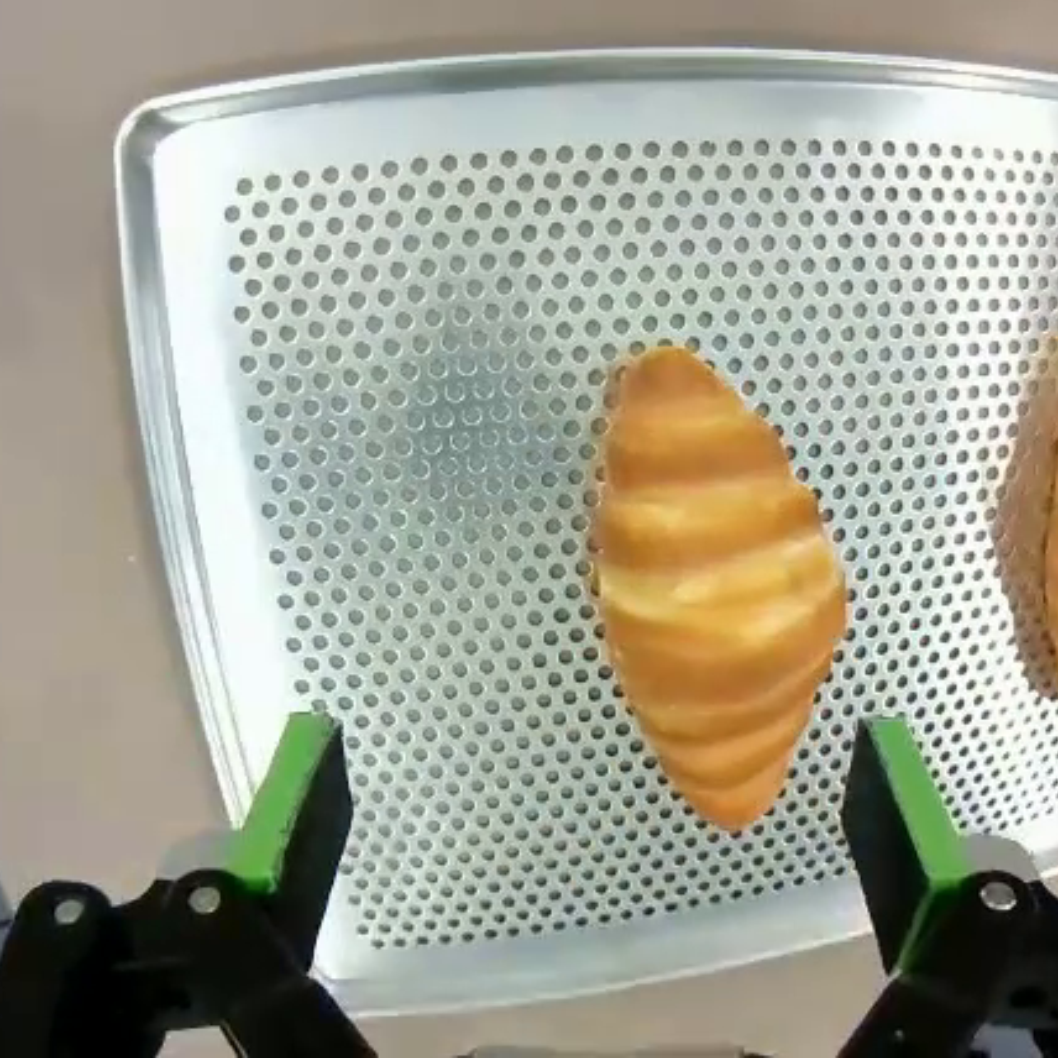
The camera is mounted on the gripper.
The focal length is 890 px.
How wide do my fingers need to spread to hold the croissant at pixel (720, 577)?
about 63 mm

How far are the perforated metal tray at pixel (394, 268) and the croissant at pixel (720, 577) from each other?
about 120 mm

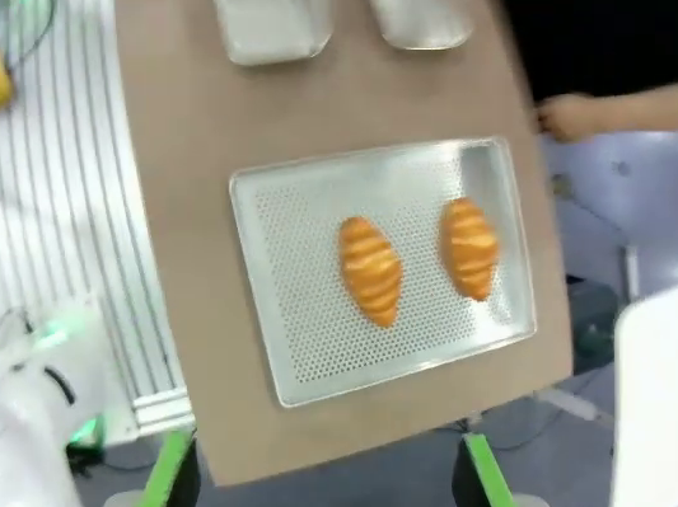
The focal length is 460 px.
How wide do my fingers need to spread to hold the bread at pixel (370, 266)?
about 73 mm

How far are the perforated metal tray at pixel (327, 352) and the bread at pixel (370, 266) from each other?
about 129 mm

